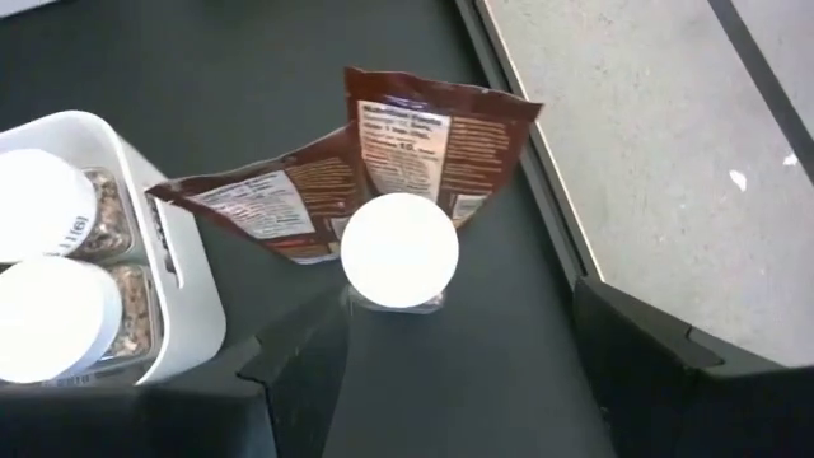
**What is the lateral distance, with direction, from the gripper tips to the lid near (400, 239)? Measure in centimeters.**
left by 1.4

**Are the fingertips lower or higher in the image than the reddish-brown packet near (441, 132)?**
Lower

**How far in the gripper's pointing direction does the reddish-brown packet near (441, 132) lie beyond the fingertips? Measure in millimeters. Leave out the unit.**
86

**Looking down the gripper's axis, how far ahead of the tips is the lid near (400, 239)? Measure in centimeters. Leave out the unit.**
4.8

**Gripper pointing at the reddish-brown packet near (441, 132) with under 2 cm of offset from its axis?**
Nope

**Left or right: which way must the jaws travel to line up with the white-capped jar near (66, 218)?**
left

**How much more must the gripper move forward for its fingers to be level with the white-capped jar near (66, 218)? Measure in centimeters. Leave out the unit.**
5.0

